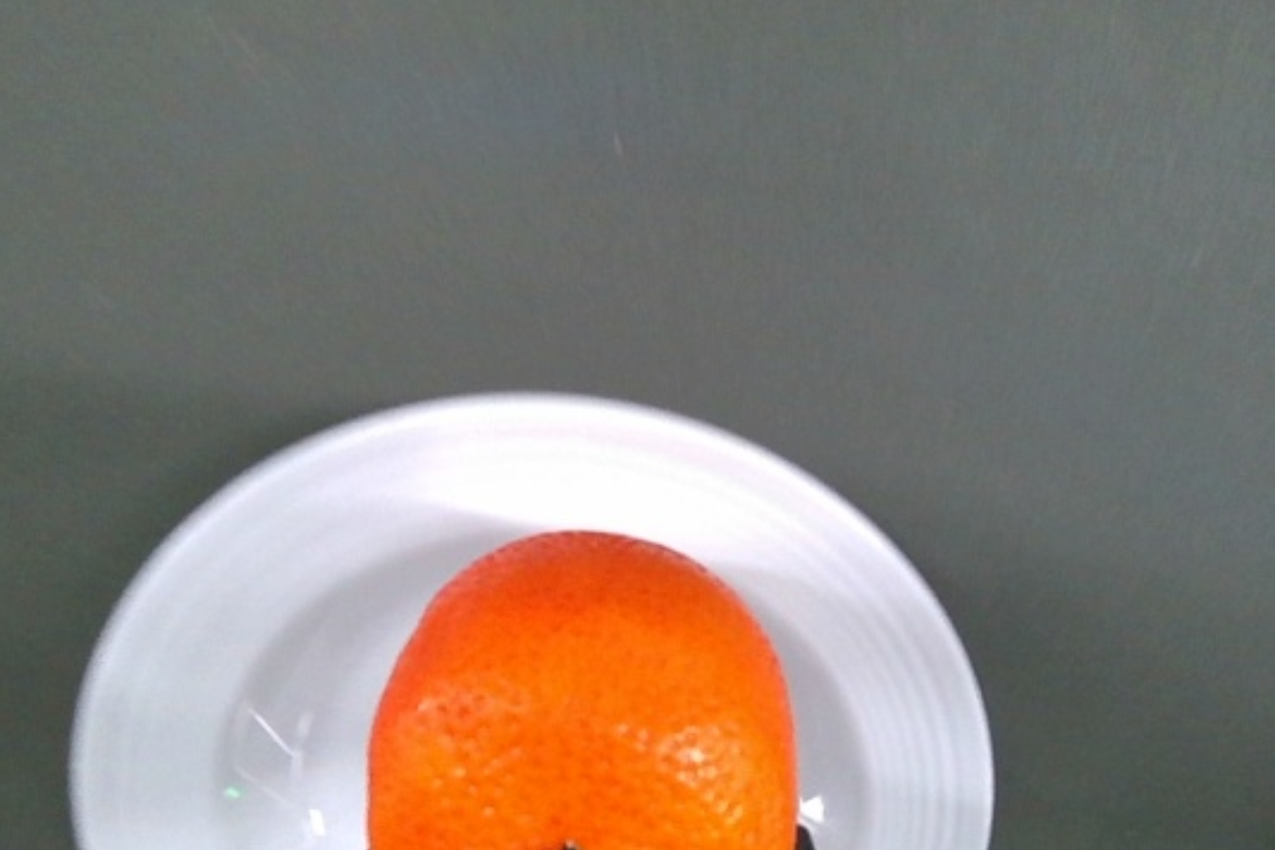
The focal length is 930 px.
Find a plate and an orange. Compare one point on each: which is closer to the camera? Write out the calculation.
Plate: pixel (173, 672), depth ~ 21.0 cm
Orange: pixel (583, 760), depth ~ 11.8 cm
Compare the depths: 11.8 < 21.0
Closer to the camera: orange
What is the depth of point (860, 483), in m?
0.234
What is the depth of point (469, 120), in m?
0.202
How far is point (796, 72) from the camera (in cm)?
20.2
